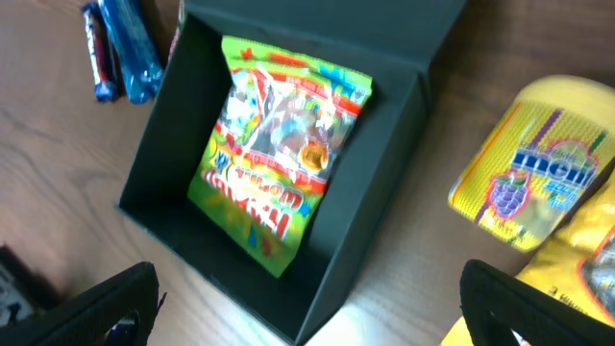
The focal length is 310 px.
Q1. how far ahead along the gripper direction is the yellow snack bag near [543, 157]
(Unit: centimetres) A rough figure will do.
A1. 8

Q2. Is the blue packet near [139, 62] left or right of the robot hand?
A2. left

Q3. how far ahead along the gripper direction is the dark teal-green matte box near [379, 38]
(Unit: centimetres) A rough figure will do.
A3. 13

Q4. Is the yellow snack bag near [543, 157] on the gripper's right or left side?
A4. right

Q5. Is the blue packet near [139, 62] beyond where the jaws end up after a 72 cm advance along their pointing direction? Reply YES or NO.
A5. NO

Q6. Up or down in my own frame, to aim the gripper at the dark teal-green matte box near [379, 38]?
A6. up

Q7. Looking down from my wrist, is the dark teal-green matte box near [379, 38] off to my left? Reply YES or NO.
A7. NO

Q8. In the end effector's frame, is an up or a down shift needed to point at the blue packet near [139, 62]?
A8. up

